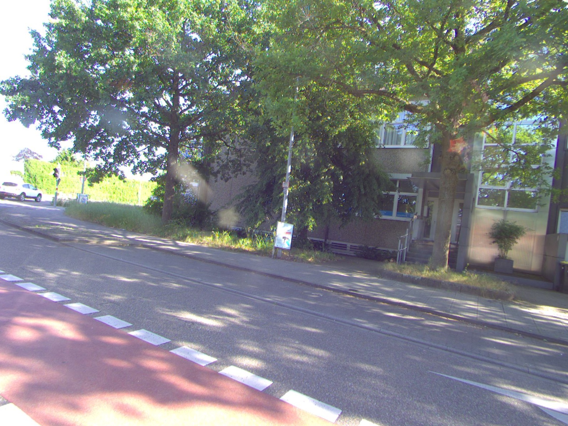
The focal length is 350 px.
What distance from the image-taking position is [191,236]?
46.5ft

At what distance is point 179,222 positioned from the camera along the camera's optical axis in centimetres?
1747

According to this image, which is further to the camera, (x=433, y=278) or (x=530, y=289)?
(x=530, y=289)

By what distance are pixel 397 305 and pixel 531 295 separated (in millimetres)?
5988

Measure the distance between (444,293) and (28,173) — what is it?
69.0 meters

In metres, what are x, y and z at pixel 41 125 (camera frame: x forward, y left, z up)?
(14.12, 10.02, 3.49)

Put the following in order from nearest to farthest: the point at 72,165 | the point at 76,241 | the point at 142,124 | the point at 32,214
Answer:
1. the point at 76,241
2. the point at 142,124
3. the point at 32,214
4. the point at 72,165

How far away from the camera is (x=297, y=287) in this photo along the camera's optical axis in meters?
8.40

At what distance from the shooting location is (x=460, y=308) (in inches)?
309

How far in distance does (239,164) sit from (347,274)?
13439 millimetres

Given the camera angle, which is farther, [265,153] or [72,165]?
[72,165]

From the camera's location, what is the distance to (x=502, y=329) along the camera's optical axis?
22.2 ft

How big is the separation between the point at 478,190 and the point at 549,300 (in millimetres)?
7985

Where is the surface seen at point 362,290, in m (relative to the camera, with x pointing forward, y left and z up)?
(8.45, -1.89, -1.81)

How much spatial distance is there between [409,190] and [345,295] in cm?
1576

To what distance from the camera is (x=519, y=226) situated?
14520mm

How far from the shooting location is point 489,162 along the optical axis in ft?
48.6

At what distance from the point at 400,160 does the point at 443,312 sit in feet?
43.1

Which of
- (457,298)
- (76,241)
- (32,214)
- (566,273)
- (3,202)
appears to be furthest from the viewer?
(3,202)

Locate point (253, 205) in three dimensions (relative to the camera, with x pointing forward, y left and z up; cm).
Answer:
(1510, 134, 33)

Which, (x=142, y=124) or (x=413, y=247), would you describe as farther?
(x=413, y=247)

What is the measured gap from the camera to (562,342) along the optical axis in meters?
6.34

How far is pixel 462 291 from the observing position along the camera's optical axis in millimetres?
9438
